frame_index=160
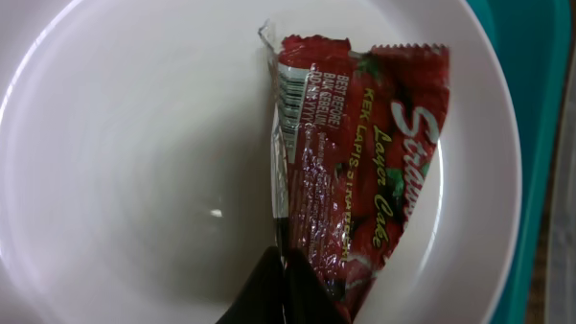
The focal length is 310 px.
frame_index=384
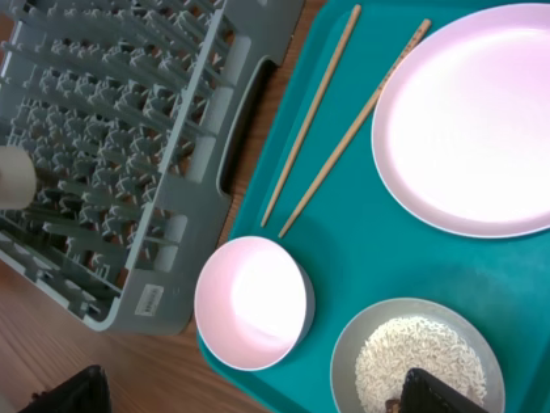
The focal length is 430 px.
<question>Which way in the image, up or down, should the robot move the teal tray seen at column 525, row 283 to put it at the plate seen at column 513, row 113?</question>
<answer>up</answer>
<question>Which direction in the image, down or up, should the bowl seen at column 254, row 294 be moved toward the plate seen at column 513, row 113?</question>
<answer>up</answer>
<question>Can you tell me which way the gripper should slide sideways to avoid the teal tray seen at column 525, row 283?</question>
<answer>left</answer>
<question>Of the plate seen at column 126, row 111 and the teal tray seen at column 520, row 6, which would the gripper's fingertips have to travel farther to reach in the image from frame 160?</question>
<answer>the teal tray</answer>
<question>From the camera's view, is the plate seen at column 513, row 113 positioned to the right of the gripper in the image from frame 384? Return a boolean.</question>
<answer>true</answer>
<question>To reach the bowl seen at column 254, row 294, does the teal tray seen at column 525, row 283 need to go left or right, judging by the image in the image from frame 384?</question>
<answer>left</answer>
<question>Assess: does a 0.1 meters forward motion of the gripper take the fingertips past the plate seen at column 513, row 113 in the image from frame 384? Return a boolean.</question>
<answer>false</answer>
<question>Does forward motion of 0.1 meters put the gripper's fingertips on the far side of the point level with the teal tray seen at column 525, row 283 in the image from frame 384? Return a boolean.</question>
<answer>false</answer>
